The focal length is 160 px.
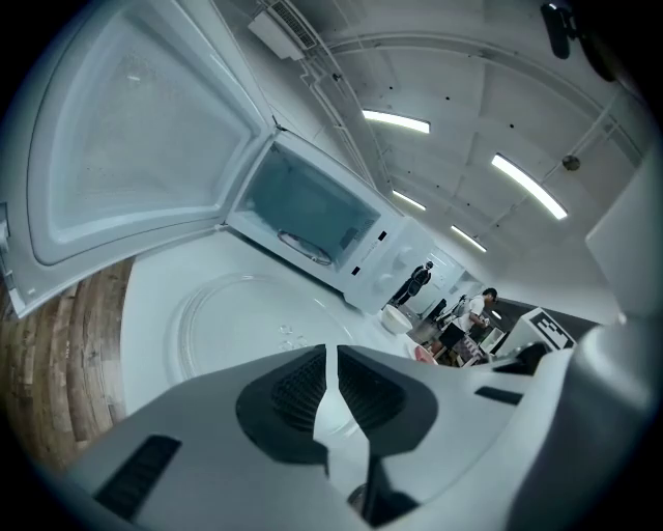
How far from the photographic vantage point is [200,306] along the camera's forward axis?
14.3cm

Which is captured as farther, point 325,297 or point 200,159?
point 325,297

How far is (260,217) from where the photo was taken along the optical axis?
1.366 feet

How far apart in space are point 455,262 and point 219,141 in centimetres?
607.9

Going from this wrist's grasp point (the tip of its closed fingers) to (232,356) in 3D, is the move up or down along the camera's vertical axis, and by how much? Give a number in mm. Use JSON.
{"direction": "down", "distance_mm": 30}

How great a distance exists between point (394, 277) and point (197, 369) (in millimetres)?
360

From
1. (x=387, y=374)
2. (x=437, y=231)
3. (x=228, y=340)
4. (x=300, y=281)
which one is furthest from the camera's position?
(x=437, y=231)

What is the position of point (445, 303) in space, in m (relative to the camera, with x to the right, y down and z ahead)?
(3.713, 1.096, 4.249)

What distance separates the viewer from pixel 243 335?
0.152 meters

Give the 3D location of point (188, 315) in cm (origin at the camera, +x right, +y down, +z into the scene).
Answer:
(-14.4, 4.8, 12.4)

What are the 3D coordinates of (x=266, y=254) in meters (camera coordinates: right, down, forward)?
(-0.146, -0.034, 0.350)

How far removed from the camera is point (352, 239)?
0.411m

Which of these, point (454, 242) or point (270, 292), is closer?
point (270, 292)

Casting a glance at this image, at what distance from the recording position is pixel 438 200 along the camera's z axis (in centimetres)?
424.4

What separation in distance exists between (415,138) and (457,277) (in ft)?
14.033

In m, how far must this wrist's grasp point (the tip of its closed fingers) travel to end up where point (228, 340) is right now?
0.115

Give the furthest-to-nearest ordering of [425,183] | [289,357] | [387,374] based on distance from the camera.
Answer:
1. [425,183]
2. [289,357]
3. [387,374]

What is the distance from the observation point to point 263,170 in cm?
31.2

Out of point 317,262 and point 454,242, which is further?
point 454,242

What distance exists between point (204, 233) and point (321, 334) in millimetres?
280

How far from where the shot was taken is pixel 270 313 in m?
0.207

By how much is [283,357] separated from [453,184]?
16.451 feet

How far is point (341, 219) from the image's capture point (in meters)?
0.557

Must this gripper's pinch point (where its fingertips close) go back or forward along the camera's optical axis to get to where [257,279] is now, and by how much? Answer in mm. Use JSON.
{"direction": "forward", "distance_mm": 144}

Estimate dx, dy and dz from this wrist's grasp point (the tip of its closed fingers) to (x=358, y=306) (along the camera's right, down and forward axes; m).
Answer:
(0.063, 0.037, 0.255)

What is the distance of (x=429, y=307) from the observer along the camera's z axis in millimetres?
4449

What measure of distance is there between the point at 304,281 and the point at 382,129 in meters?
4.496
